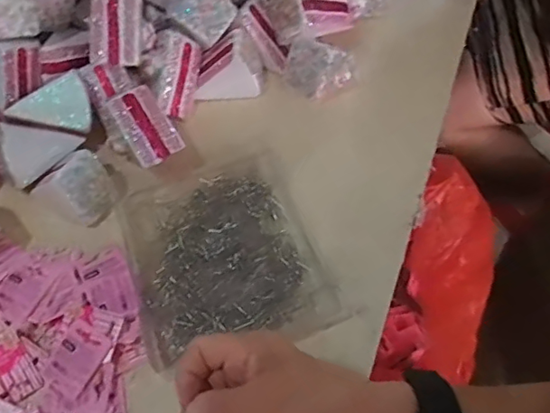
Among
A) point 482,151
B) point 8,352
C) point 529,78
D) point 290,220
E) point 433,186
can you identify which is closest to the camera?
point 8,352

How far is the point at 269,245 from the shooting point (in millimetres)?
569

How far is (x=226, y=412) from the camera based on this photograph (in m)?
0.323

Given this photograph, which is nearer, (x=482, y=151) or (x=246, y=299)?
(x=246, y=299)

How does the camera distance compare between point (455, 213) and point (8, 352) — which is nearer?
point (8, 352)

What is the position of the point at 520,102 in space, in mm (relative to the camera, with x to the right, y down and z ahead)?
(471, -197, 1093)

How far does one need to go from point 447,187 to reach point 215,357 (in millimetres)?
465

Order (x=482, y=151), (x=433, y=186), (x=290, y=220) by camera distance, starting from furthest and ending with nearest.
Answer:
(x=482, y=151) → (x=433, y=186) → (x=290, y=220)

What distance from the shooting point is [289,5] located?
0.636m

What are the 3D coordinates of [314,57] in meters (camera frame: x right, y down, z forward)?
(0.044, -0.168, 0.638)

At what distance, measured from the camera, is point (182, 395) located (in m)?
0.327

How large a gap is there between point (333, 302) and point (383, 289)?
0.054 metres

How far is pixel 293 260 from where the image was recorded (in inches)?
21.76

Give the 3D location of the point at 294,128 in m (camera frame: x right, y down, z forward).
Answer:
(0.022, -0.090, 0.652)

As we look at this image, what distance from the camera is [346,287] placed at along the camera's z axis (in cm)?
54.2

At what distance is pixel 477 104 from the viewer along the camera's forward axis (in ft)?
3.661

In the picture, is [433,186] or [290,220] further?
[433,186]

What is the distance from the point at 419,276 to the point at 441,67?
284 millimetres

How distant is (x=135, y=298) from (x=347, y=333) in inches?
8.12

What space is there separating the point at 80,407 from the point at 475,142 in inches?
38.08

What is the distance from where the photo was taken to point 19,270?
1.750 feet

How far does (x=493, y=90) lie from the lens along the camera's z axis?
1089mm

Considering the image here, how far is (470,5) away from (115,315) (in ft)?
2.155
